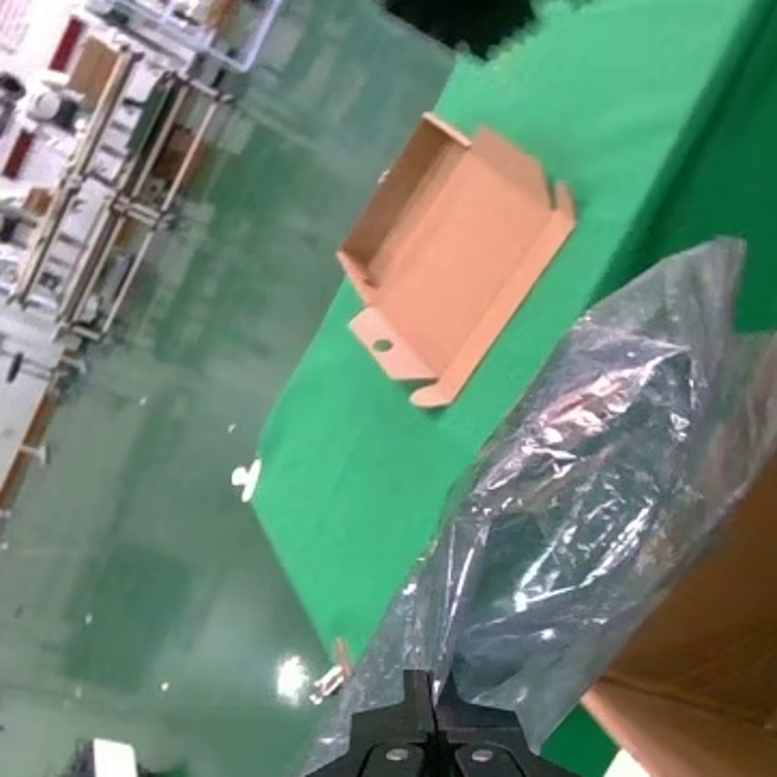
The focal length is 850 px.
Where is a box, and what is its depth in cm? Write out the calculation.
Position in the image: (458, 232)
Endpoints: (371, 356), (516, 148)
Size in the image = √((516 − 371)² + (356 − 148)²) = 254 px
Real size ≈ 29.5 cm
Depth = focal length × real size ÷ size in the image = 850 × 29.5 ÷ 254 = 98.7 cm
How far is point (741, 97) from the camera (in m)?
0.787
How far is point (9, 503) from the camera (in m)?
8.151
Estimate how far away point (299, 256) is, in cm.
431.1
